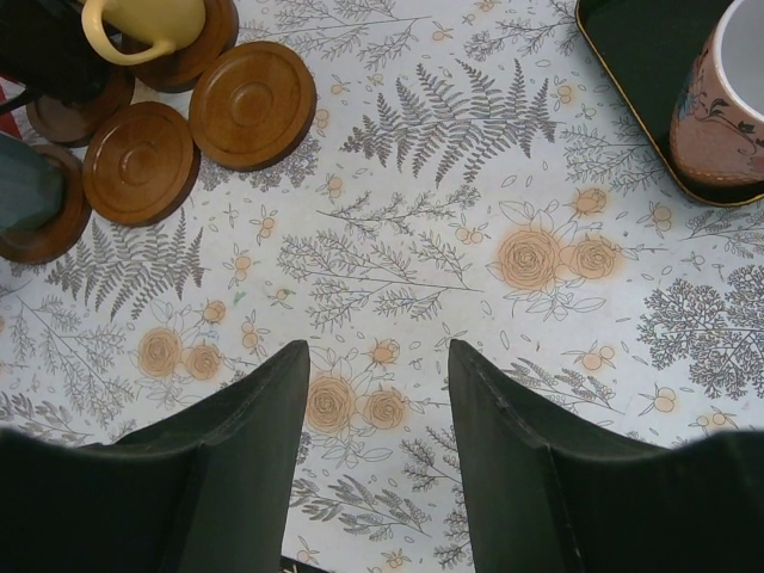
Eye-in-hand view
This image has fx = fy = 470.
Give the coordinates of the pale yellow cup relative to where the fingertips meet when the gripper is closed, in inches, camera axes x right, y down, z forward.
(-6.6, -9.1, 8.6)
